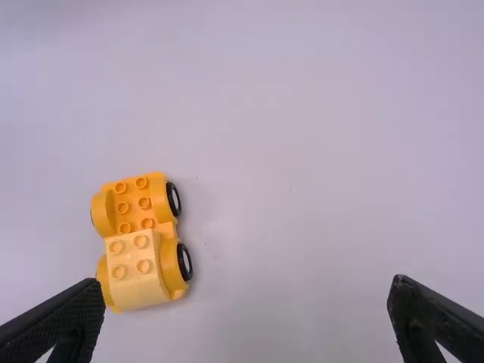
[request] How far does the camera sit from the small orange-yellow plastic block seen at (x=137, y=283)? I need it in centimeters. Number only.
[reply] 18.3
[request] Is the gripper lined up with the small orange-yellow plastic block seen at (x=137, y=283) to within 5 centimetres?
[reply] no
